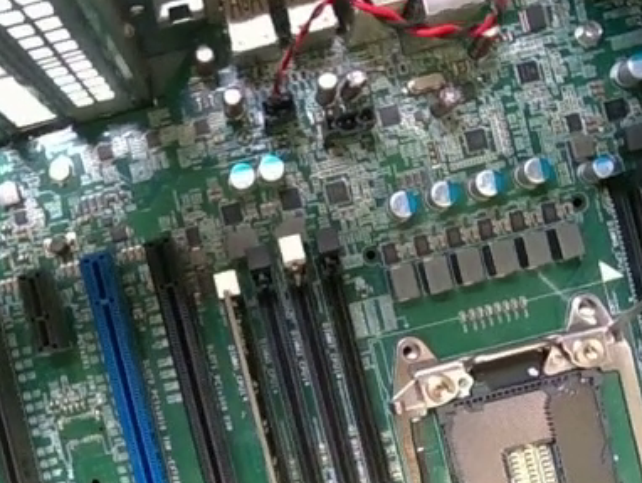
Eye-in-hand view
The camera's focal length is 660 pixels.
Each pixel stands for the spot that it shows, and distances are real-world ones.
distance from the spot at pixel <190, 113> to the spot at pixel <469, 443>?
Somewhere around 13.6cm.
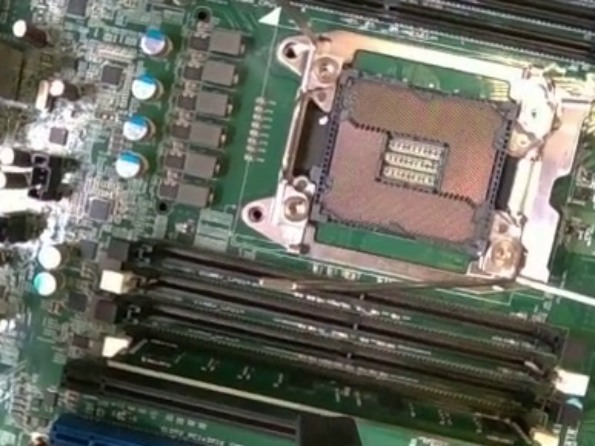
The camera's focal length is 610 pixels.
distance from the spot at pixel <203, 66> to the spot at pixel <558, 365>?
Somewhere around 15.1cm.
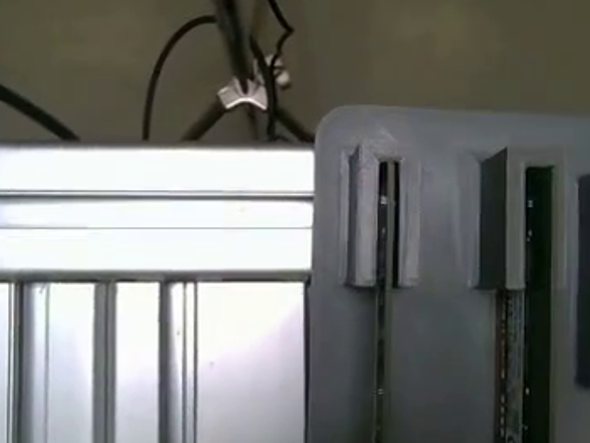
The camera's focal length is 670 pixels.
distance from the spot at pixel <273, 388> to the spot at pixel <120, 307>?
Somewhere around 4.8cm.
